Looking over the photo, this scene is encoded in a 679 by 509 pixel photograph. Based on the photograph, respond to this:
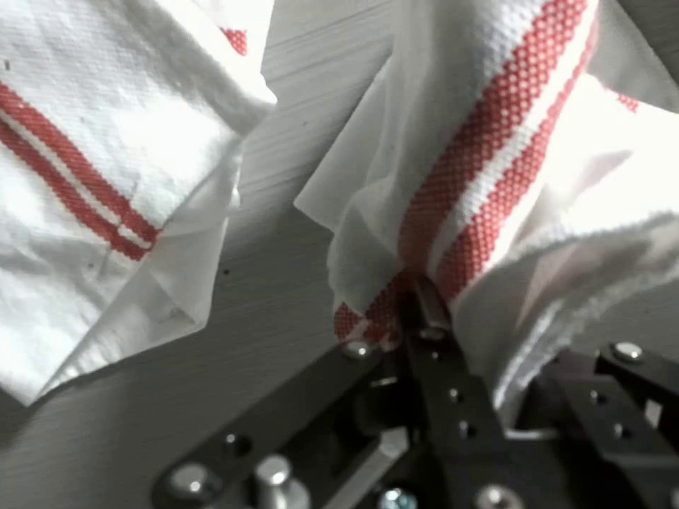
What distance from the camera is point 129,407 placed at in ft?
0.965

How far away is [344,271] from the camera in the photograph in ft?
0.521

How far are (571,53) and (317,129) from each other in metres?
0.123

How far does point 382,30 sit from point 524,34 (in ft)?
0.329

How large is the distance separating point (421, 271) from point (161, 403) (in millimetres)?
207

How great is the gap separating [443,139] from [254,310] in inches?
6.42

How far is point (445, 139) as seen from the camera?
0.122 m

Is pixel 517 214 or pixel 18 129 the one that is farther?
pixel 18 129

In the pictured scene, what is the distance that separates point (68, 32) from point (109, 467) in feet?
0.811

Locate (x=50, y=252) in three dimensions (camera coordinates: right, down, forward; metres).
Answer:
(-0.121, -0.001, 0.221)

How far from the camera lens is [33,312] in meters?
0.238

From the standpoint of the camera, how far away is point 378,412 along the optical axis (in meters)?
0.119

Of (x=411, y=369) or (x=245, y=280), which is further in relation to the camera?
(x=245, y=280)

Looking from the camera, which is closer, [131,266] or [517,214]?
[517,214]

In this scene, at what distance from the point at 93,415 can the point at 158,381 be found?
4.8 centimetres

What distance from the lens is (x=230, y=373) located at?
0.919 feet

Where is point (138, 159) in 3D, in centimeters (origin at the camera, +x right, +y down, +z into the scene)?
(-7.5, -3.5, 19.6)

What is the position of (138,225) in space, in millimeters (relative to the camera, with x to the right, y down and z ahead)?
(-78, -11, 205)

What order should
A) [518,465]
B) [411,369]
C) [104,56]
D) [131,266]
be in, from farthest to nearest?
[131,266] > [104,56] > [411,369] > [518,465]

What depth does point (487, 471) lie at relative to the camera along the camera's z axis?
76mm

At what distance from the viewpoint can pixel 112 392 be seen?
289mm

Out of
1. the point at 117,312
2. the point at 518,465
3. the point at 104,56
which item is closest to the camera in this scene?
the point at 518,465

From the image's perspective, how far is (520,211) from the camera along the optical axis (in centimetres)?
12.0
